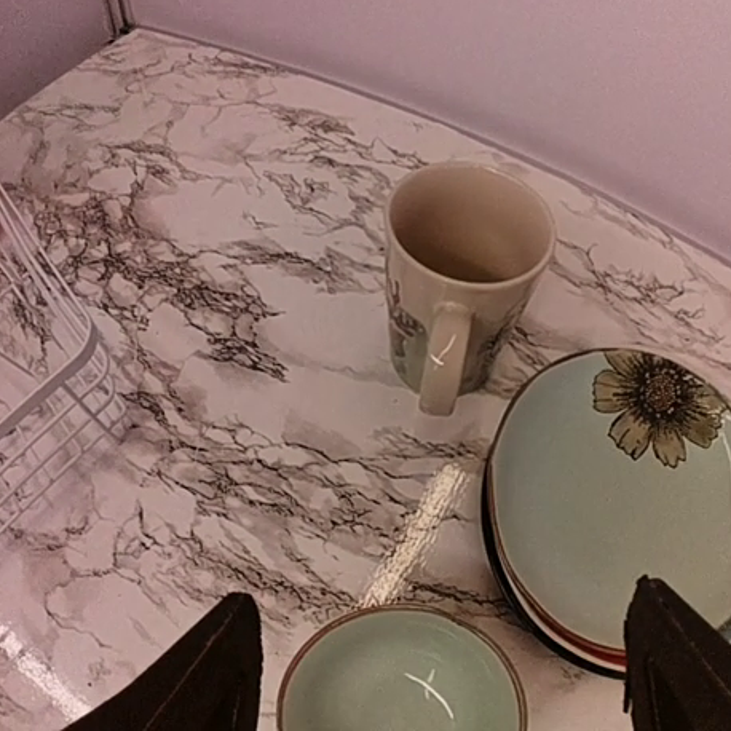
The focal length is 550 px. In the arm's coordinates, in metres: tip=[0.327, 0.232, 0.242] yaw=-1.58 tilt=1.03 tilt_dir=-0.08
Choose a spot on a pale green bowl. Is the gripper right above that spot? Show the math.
Pale green bowl: pixel (391, 667)
Going straight down, the gripper lands at: (393, 646)
Error right in the image ≈ -0.001 m
Error up in the image ≈ -0.011 m
Image right, in the arm's axes = (cos(yaw), sin(yaw)) = (cos(-1.58), sin(-1.58)) = (-0.009, -1.000)
Image up, in the arm's axes = (-sin(yaw), cos(yaw)) = (1.000, -0.009)
Move = error right * image right + error up * image up = -0.001 * (-0.009, -1.000) + (-0.011) * (1.000, -0.009) = (-0.011, 0.001) m
New position = tip + move = (0.327, 0.232) + (-0.011, 0.001) = (0.316, 0.233) m
Distance to move = sqrt((-0.011)^2 + 0.001^2) = 0.011 m
Lined up (within 0.02 m)? 0.011 < 0.02, so yes
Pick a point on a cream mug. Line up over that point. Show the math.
Cream mug: pixel (470, 232)
Going straight down, the gripper lands at: (393, 646)
Error right in the image ≈ 0.039 m
Error up in the image ≈ 0.226 m
Image right, in the arm's axes = (cos(yaw), sin(yaw)) = (cos(-1.58), sin(-1.58)) = (-0.009, -1.000)
Image up, in the arm's axes = (-sin(yaw), cos(yaw)) = (1.000, -0.009)
Move = error right * image right + error up * image up = 0.039 * (-0.009, -1.000) + 0.226 * (1.000, -0.009) = (0.226, -0.041) m
New position = tip + move = (0.327, 0.232) + (0.226, -0.041) = (0.553, 0.191) m
Distance to move = sqrt(0.226^2 + (-0.041)^2) = 0.230 m
Lined up before the move (within 0.02 m)? 0.230 >= 0.02, so no
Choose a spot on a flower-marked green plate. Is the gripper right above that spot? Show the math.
Flower-marked green plate: pixel (626, 471)
Going straight down, the gripper lands at: (393, 646)
Error right in the image ≈ 0.147 m
Error up in the image ≈ 0.102 m
Image right, in the arm's axes = (cos(yaw), sin(yaw)) = (cos(-1.58), sin(-1.58)) = (-0.009, -1.000)
Image up, in the arm's axes = (-sin(yaw), cos(yaw)) = (1.000, -0.009)
Move = error right * image right + error up * image up = 0.147 * (-0.009, -1.000) + 0.102 * (1.000, -0.009) = (0.101, -0.148) m
New position = tip + move = (0.327, 0.232) + (0.101, -0.148) = (0.428, 0.084) m
Distance to move = sqrt(0.101^2 + (-0.148)^2) = 0.179 m
Lined up (within 0.02 m)? 0.179 >= 0.02, so no
